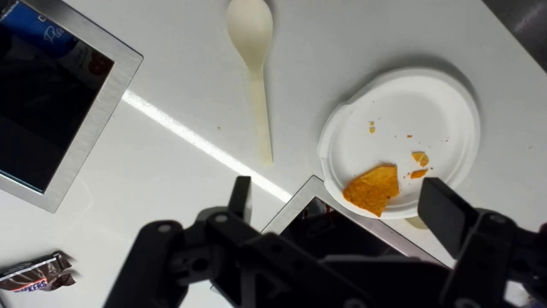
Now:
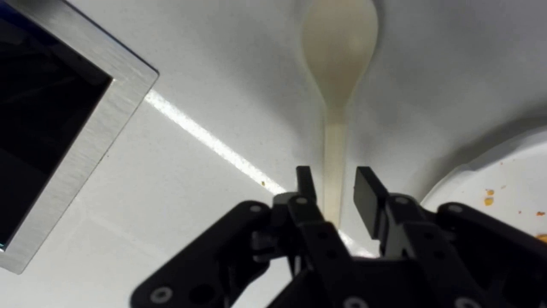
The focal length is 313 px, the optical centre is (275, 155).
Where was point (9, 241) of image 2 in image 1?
[46, 187]
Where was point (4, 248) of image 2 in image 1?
[43, 192]
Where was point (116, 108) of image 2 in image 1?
[117, 82]
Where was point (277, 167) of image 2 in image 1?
[226, 115]
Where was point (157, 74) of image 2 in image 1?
[142, 57]
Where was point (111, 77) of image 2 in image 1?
[113, 61]
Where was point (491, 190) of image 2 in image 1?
[372, 121]
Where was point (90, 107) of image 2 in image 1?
[101, 82]
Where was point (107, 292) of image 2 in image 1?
[117, 224]
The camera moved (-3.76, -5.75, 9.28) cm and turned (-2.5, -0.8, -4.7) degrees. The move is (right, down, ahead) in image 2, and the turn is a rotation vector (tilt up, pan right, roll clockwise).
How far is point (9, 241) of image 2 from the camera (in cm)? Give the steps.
Match in image 1: (46, 187)
Lens distortion: small
Without the rotation = (46, 187) rotated by (2.5, 0.8, 4.7) degrees = (52, 155)
Shift in y = 155 - 241 = -86 px
Pixels from centre = 155 - 155 = 0 px
Depth = (focal length * move down - pixels from centre * move ahead) / shift = (313 * (-5.75) - 0 * 9.28) / (-86) = (-1799.75 - 0) / (-86) = -1799.75 / (-86) = 20.9 cm
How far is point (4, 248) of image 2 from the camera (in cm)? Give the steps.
Match in image 1: (43, 192)
Lens distortion: small
Without the rotation = (43, 192) rotated by (2.5, 0.8, 4.7) degrees = (49, 159)
Shift in y = 159 - 248 = -89 px
Pixels from centre = 159 - 155 = 4 px
Depth = (focal length * move down - pixels from centre * move ahead) / shift = (313 * (-5.75) - 4 * 9.28) / (-89) = (-1799.75 - 37.12) / (-89) = -1836.87 / (-89) = 20.6 cm
